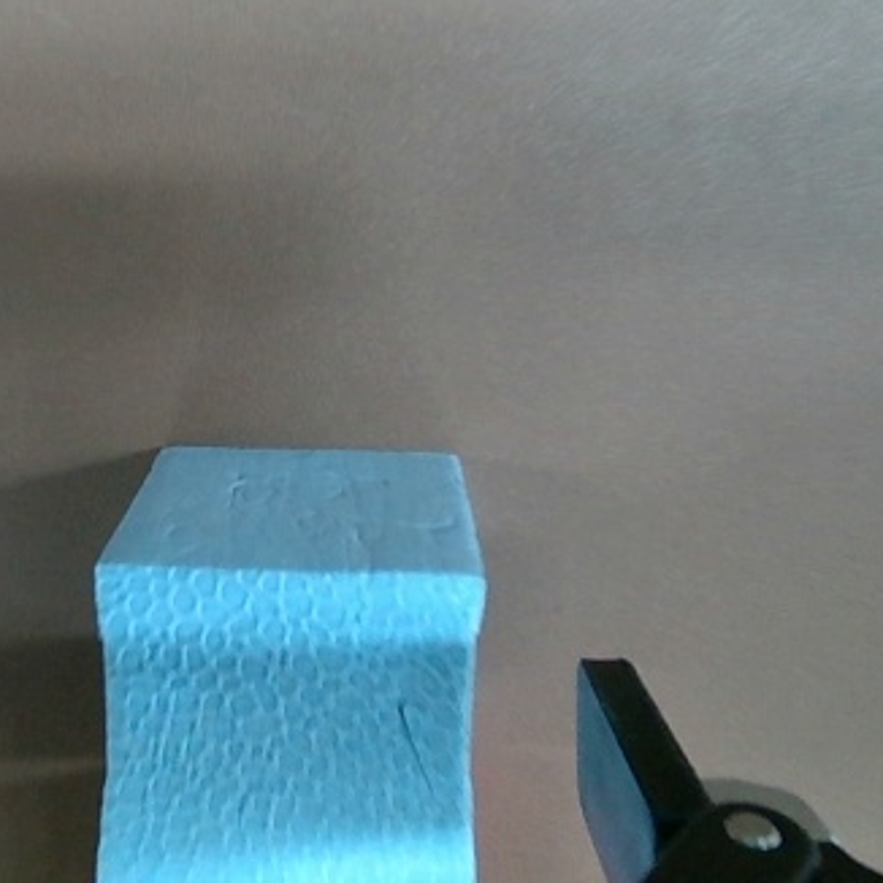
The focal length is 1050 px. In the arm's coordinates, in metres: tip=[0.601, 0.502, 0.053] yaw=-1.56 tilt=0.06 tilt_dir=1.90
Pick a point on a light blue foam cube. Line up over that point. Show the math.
Light blue foam cube: pixel (288, 654)
Where the gripper would land: (270, 683)
Offset right in the image ≈ 0.004 m
Offset up in the image ≈ 0.008 m
Image right, in the arm's axes = (cos(yaw), sin(yaw)) = (cos(-1.56), sin(-1.56)) = (0.011, -1.000)
Image up, in the arm's axes = (-sin(yaw), cos(yaw)) = (1.000, 0.011)
Move = offset right · image right + offset up · image up = 0.004 · (0.011, -1.000) + 0.008 · (1.000, 0.011) = (0.008, -0.004) m
Target = tip + move = (0.601, 0.502) + (0.008, -0.004) = (0.609, 0.498) m
Distance to move = √(0.008² + (-0.004)²) = 0.009 m
Lined up before the move (within 0.02 m)? 0.009 < 0.02, so yes
